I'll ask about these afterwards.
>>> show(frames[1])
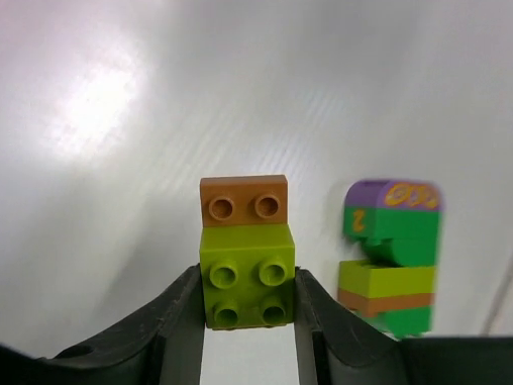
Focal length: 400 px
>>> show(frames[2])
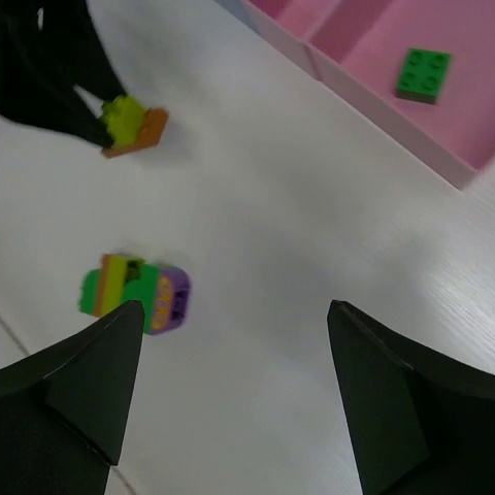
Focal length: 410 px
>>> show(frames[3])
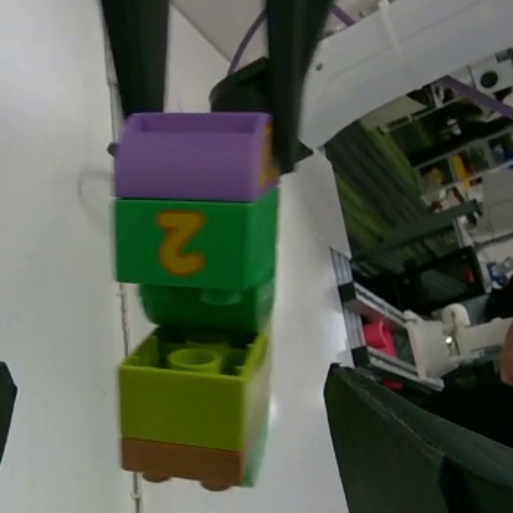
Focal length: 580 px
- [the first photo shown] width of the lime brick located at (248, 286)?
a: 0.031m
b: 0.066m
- a
